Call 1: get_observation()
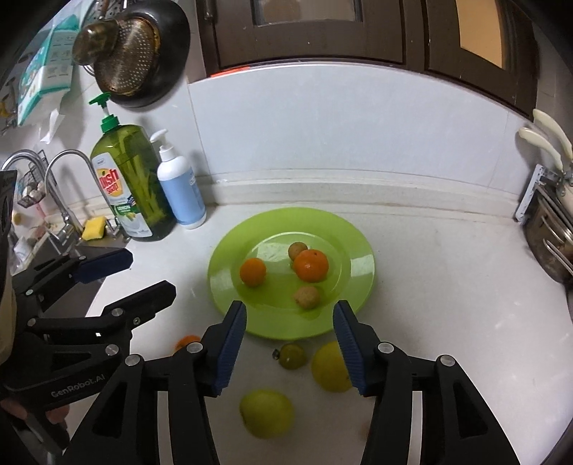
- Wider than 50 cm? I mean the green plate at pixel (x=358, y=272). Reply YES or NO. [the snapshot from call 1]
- NO.
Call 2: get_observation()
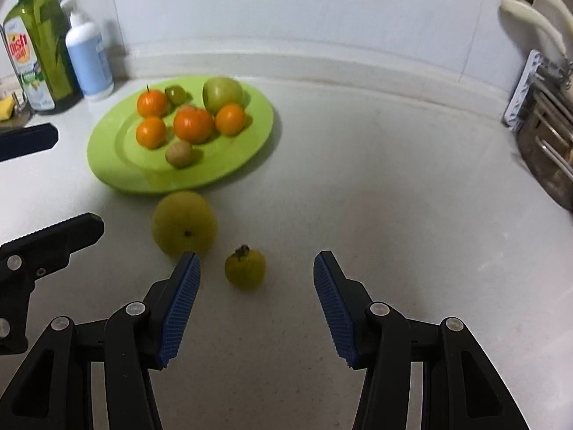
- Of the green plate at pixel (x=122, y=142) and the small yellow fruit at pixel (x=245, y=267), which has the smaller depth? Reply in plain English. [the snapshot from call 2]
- I'd say the small yellow fruit.
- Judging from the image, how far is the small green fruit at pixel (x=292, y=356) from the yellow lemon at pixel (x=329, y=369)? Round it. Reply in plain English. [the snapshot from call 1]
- ~4 cm
